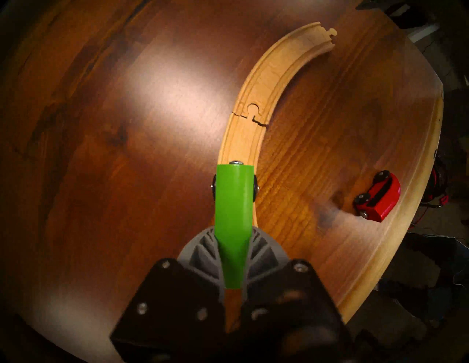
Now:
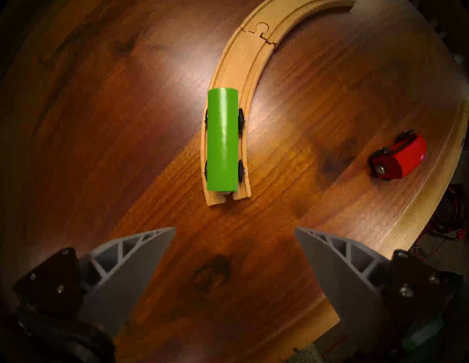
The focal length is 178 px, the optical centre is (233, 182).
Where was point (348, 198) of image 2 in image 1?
[340, 238]
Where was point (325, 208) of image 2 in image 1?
[325, 250]
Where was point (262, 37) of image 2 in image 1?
[254, 120]
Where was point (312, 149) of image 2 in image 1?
[309, 208]
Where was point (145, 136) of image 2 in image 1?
[166, 227]
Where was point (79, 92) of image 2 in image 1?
[80, 192]
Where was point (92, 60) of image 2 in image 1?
[82, 155]
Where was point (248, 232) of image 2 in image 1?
hidden
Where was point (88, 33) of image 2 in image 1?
[64, 118]
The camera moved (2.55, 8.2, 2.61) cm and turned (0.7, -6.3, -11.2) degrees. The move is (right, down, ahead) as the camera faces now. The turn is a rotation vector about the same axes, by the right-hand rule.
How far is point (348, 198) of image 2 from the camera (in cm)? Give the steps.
Match in image 1: (340, 238)
Lens distortion: too large to triangulate
Estimated depth ≈ 16.5 cm
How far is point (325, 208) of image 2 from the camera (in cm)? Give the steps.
Match in image 1: (325, 250)
Lens distortion: small
Corrected for the turn = (325, 250) rotated by (-0.7, 6.3, 11.2) degrees = (335, 277)
Shift in y = 277 - 208 = 69 px
Pixels from centre = 277 - 182 = 95 px
Depth = (focal length · move down - pixels from centre · move ahead) / shift = (178 · 8.2 - 95 · 2.61) / 69 = (1459.6 - 247.95) / 69 = 1211.65 / 69 = 17.6 cm
